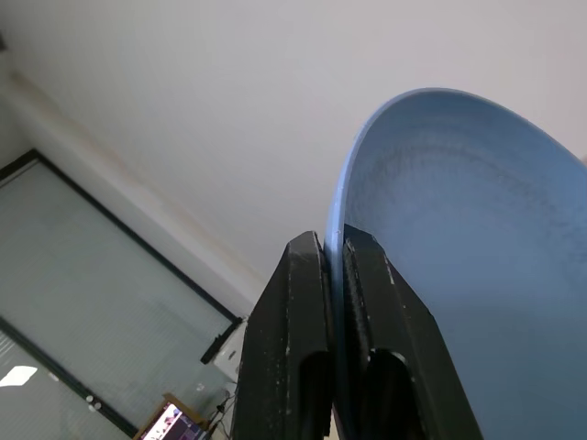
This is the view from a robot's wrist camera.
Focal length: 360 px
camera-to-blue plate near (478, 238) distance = 16.4cm
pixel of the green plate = Not visible
